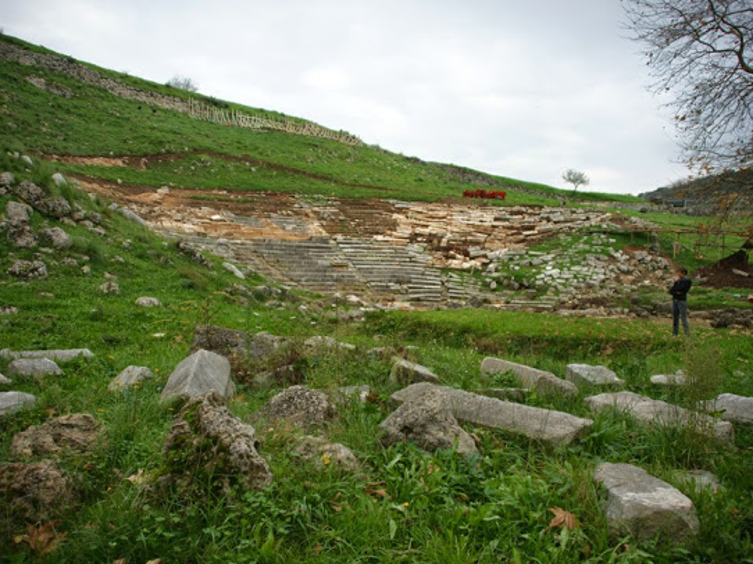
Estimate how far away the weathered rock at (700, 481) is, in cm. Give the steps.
Opposite edges: (676, 480), (719, 481)
True size ~ 35.0 cm
Size in pixels = sqrt((719 - 676)**2 + (481 - 480)**2) = 43 px
Focal length ~ 440 px
Depth = focal length * true size / size in pixels = 440 * 35.0 / 43 = 358.1 cm
